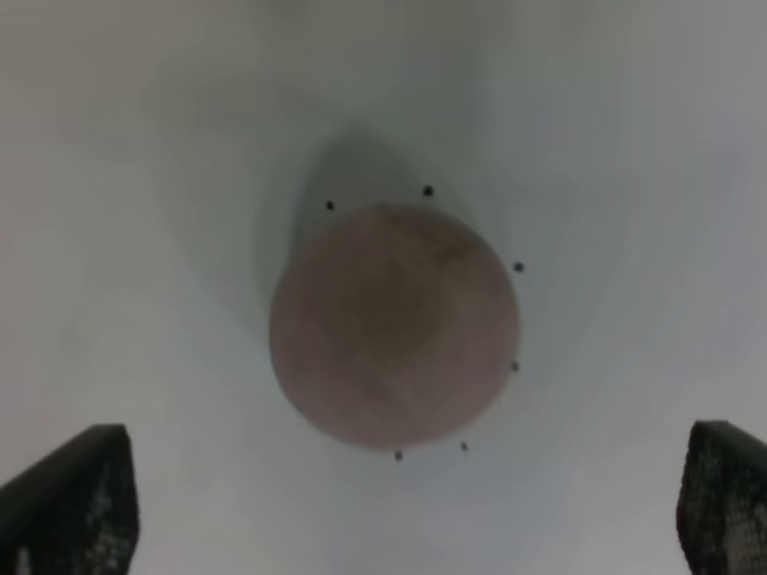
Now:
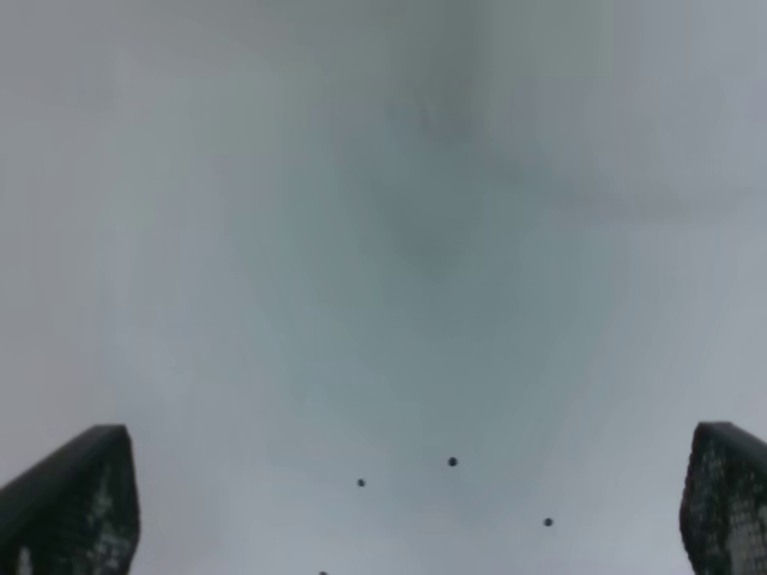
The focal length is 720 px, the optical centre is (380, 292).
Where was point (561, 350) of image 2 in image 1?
[538, 69]
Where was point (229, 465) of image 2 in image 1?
[172, 172]
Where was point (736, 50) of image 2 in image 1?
out of view
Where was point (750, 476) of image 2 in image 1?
on the gripper
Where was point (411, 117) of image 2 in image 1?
out of view
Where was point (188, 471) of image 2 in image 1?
[125, 175]
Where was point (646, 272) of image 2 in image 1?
out of view
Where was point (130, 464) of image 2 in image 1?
on the gripper
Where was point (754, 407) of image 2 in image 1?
[723, 145]
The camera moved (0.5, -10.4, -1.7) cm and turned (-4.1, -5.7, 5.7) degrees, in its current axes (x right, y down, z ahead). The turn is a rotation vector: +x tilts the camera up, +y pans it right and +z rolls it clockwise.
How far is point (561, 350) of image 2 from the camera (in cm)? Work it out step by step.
In image 1: (538, 69)
Lens distortion: small
Without the rotation = (538, 69) rotated by (4.1, 5.7, -5.7) degrees = (593, -15)
Shift in y = -15 - 350 = -365 px
Pixels from centre = -15 - 292 = -307 px
Depth = (focal length × move down - pixels from centre × move ahead) / shift = (720 × (-10.4) - (-307) × (-1.7)) / (-365) = (-7488 - 521.9) / (-365) = -8009.9 / (-365) = 21.9 cm
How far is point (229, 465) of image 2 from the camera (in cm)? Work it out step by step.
In image 1: (172, 172)
Lens distortion: small
Without the rotation = (172, 172) rotated by (4.1, 5.7, -5.7) degrees = (232, 140)
Shift in y = 140 - 465 = -325 px
Pixels from centre = 140 - 292 = -152 px
Depth = (focal length × move down - pixels from centre × move ahead) / shift = (720 × (-10.4) - (-152) × (-1.7)) / (-325) = (-7488 - 258.4) / (-325) = -7746.4 / (-325) = 23.8 cm
